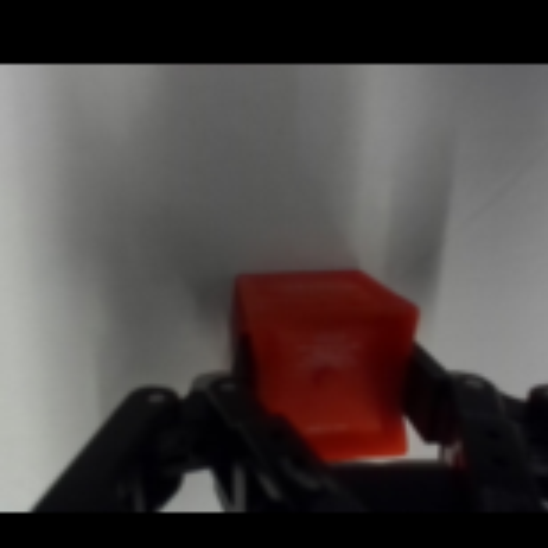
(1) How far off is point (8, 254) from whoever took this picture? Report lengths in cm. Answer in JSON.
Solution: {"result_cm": 16.3}
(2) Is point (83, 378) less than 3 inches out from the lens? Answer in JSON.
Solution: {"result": false}
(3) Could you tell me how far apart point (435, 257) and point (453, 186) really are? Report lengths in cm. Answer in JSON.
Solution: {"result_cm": 3.0}
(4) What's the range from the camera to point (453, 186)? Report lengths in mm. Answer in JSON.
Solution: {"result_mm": 183}
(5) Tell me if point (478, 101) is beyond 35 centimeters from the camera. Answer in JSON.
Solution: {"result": false}
